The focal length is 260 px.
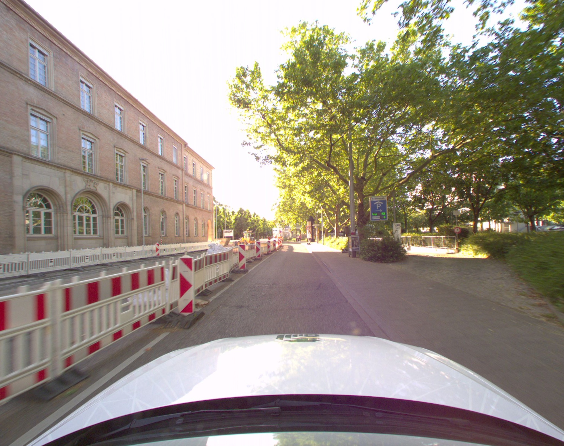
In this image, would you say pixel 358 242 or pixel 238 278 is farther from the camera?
pixel 358 242

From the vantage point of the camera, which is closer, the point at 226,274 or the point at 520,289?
the point at 520,289

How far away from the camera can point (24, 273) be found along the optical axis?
39.0ft

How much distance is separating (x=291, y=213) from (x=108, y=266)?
1537 inches

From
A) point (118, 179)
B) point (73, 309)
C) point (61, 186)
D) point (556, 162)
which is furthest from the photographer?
point (118, 179)

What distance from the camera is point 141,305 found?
4.25m

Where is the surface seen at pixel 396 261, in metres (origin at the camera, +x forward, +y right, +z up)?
(12.83, 5.75, -1.89)

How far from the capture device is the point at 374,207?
1685cm

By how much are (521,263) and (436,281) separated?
6.50ft

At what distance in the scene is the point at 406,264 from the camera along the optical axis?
37.4 ft

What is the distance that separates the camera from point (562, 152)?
43.5 feet

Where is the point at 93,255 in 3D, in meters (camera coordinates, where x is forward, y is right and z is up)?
(15.80, -10.96, -1.89)

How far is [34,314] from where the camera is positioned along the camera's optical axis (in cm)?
265

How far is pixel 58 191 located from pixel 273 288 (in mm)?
15806

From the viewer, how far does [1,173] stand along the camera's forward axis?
13.3 metres

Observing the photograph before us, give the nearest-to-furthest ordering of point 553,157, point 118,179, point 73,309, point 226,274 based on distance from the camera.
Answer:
point 73,309 < point 226,274 < point 553,157 < point 118,179

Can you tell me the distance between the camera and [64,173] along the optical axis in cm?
1674

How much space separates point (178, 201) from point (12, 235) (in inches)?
728

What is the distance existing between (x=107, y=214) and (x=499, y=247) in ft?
80.9

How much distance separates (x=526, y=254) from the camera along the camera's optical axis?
6792 millimetres

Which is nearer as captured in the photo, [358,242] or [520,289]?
[520,289]

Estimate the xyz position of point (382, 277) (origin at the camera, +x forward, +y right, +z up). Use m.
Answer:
(8.60, 3.40, -1.81)

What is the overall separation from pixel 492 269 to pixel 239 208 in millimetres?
64878
